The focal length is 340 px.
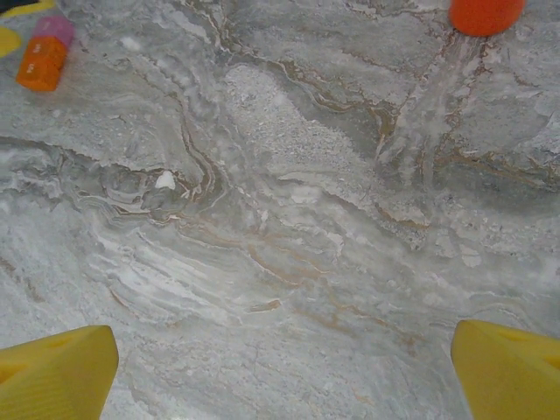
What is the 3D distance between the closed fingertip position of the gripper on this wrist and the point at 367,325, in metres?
0.161

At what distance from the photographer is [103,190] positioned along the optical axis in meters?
0.334

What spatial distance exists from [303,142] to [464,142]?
0.400 feet

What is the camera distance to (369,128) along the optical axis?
273mm

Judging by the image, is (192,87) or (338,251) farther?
(192,87)

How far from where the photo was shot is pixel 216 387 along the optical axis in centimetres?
25.4

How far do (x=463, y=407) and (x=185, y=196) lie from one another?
257mm

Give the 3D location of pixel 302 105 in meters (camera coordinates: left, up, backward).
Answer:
(-0.018, 0.091, -0.295)

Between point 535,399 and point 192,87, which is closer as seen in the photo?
point 535,399

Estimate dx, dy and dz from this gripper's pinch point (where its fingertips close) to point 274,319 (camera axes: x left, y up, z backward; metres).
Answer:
(0.006, -0.046, -0.162)

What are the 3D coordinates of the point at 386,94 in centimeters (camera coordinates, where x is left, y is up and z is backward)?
(-8.5, 9.4, -27.6)

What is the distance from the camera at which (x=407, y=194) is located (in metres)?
0.252

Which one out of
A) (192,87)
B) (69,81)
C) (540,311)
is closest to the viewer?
(540,311)

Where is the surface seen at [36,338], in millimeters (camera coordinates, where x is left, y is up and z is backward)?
(225, -118, -311)

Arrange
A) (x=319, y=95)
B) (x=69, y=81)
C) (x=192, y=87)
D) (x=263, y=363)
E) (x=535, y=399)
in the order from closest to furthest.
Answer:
(x=535, y=399)
(x=263, y=363)
(x=319, y=95)
(x=192, y=87)
(x=69, y=81)

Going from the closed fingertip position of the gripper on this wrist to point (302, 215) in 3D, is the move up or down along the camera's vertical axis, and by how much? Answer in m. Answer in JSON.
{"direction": "up", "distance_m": 0.031}

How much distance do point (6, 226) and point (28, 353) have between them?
1.213 ft

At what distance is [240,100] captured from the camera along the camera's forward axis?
315 millimetres

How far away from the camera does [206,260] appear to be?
28.4 centimetres

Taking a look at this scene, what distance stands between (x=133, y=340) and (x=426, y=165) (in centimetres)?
27.3

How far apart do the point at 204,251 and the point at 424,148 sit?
0.193 metres

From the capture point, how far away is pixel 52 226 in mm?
341

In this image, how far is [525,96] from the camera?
245mm

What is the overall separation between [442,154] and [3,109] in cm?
48.9

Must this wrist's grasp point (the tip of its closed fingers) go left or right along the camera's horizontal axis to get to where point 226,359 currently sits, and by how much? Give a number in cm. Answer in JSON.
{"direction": "left", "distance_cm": 4.3}

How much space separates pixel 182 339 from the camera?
27.1 cm

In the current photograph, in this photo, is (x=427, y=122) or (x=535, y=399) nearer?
(x=535, y=399)
